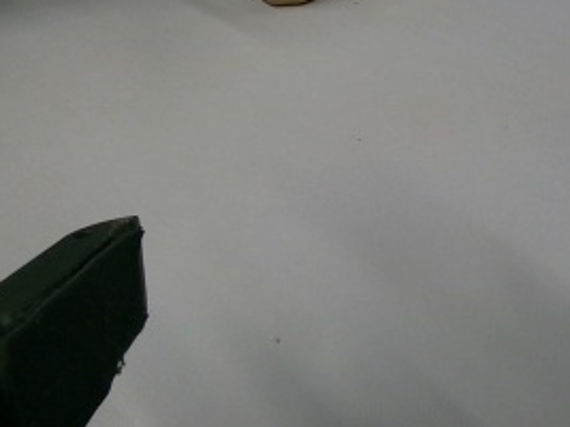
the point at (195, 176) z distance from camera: 21.0 cm.
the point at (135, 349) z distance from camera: 16.0 cm.
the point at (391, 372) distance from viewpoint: 13.9 cm.
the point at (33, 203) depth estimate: 21.7 cm.
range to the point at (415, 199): 17.9 cm.
